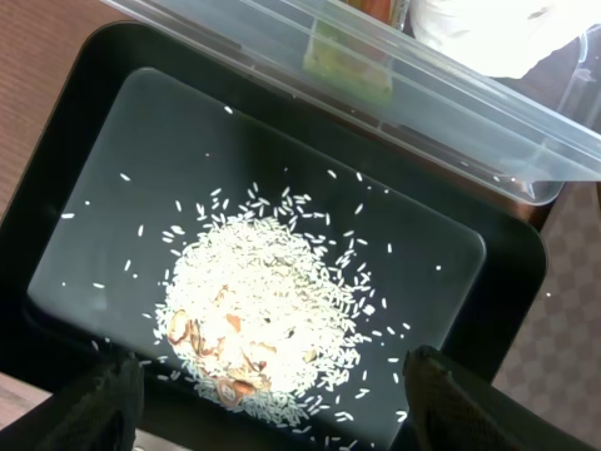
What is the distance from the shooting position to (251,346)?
9.49 inches

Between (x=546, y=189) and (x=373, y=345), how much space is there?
14.6cm

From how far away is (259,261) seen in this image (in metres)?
0.243

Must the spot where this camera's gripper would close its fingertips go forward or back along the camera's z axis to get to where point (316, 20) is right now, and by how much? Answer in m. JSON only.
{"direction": "forward", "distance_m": 0.058}

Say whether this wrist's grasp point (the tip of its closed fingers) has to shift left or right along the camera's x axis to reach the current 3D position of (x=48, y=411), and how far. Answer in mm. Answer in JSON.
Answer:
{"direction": "left", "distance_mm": 32}

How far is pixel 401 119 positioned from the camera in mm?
243

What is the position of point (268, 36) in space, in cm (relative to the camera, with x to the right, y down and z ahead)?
(-1.7, -10.0, 21.6)

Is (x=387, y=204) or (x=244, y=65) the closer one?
(x=244, y=65)

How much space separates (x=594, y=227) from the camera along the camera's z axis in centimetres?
27.9

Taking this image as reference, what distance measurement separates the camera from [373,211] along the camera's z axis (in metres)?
0.254

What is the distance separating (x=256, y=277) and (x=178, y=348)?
6.4 centimetres

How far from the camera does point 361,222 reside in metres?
0.253

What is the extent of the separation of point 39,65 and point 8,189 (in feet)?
0.241

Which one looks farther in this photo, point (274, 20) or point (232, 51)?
point (232, 51)

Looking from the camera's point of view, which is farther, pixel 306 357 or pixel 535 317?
pixel 535 317

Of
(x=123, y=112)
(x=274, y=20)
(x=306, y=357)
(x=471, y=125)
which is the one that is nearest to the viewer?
(x=274, y=20)

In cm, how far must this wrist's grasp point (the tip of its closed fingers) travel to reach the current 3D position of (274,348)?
15.4

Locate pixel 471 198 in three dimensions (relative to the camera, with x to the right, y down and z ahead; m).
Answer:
(0.101, -0.016, 0.250)

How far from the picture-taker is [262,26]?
206 millimetres

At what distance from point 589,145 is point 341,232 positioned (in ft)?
0.419

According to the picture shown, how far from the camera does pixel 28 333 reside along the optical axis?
0.222m

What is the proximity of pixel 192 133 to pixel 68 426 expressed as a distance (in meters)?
0.195

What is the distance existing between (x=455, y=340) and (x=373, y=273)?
0.069m

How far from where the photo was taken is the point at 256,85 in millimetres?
229

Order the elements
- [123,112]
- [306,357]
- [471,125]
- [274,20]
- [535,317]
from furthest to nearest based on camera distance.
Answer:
[535,317] > [306,357] > [123,112] > [471,125] > [274,20]

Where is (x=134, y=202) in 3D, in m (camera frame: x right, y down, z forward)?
(-0.097, -0.013, 0.231)

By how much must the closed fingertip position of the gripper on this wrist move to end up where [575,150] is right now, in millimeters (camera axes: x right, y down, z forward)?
(119, -64, 77)
